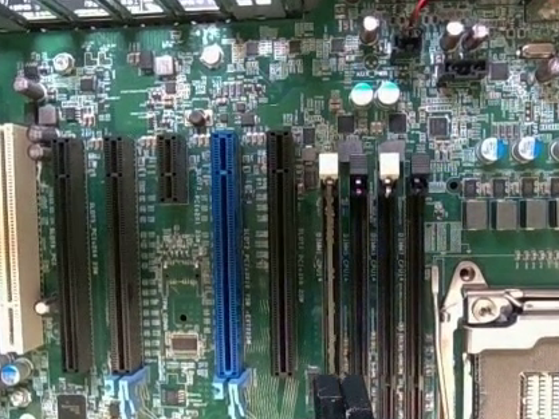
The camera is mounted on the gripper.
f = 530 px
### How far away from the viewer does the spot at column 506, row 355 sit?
It's roughly 185 millimeters from the lens.

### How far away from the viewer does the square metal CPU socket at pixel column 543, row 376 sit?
It's roughly 184 millimeters from the lens.

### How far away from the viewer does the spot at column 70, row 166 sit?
It's roughly 200 millimeters from the lens.

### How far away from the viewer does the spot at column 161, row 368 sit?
It's roughly 204 millimeters from the lens.

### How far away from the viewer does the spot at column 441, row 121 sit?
It's roughly 191 millimeters from the lens.

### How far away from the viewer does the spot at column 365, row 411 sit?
It's roughly 127 millimeters from the lens.

